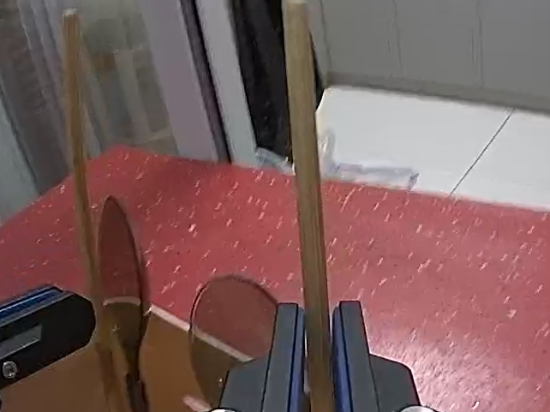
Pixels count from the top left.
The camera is 245 millimetres above the table.
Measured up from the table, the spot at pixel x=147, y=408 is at 107 millimetres.
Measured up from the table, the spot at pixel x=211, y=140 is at 21 millimetres.
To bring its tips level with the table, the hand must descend 149 millimetres.
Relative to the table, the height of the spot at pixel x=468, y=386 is 0 millimetres.
